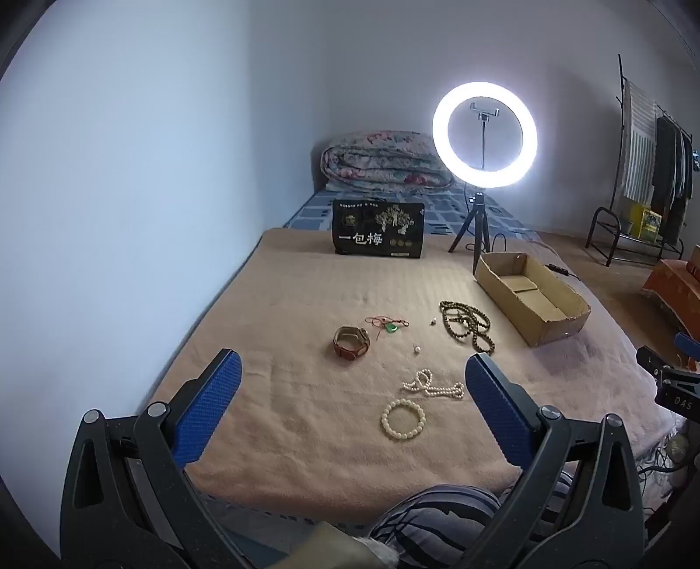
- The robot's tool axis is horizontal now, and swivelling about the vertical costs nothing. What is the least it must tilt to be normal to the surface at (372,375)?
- 90°
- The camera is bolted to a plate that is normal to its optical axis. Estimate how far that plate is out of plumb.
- 35°
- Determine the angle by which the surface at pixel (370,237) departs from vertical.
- 14°
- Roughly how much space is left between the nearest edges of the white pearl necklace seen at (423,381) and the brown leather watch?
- 3.1 inches
